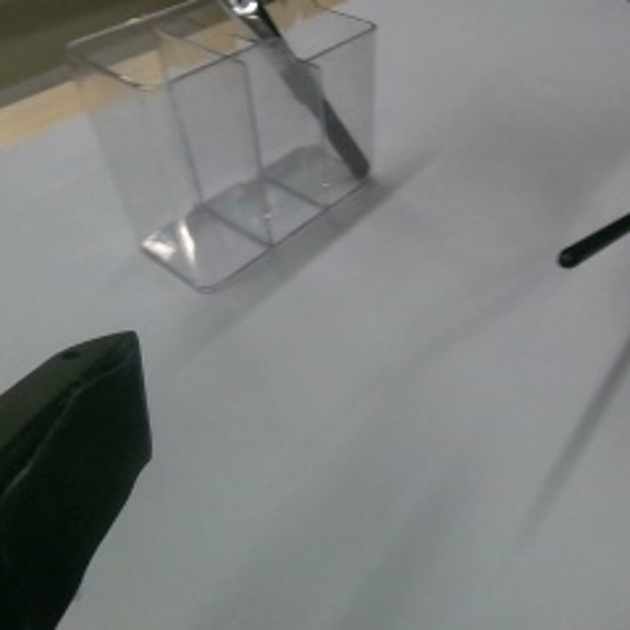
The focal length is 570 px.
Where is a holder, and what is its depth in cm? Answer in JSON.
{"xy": [232, 114], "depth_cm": 22.5}
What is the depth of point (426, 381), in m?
0.232
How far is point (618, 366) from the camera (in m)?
0.237
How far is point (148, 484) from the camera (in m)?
0.203
